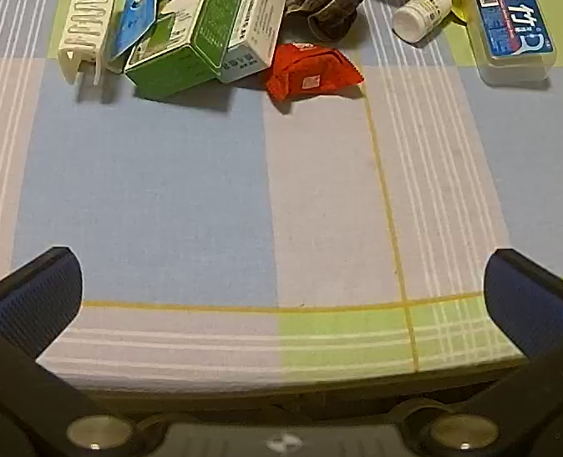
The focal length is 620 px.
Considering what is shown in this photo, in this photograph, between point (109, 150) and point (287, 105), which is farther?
point (287, 105)

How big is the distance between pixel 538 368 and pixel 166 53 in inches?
12.44

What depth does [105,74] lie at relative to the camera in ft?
1.302

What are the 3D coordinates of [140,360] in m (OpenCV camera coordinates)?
(-0.073, 0.071, 0.318)

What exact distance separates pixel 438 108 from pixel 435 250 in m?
0.110

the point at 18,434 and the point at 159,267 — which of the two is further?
the point at 159,267

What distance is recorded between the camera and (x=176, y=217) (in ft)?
1.173

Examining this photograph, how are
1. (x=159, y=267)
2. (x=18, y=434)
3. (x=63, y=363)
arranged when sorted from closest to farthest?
(x=18, y=434) → (x=63, y=363) → (x=159, y=267)

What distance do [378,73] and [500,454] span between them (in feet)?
1.281

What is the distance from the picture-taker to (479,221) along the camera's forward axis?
381mm

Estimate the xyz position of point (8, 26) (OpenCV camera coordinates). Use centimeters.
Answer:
(-20.0, -14.0, 40.5)

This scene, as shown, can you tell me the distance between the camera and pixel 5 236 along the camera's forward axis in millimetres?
336

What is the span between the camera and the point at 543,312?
114 mm

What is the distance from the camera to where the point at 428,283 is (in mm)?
358

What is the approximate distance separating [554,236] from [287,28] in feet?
0.778

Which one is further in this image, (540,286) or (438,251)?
(438,251)

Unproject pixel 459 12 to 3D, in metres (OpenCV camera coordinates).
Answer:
(0.141, -0.166, 0.455)

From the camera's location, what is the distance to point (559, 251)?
376 mm

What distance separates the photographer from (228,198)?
36.7 cm

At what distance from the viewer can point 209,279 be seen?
0.343 m

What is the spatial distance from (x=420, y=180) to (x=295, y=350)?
0.453ft

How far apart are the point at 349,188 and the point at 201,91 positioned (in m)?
0.116

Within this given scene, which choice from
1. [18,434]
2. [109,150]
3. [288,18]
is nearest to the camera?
[18,434]
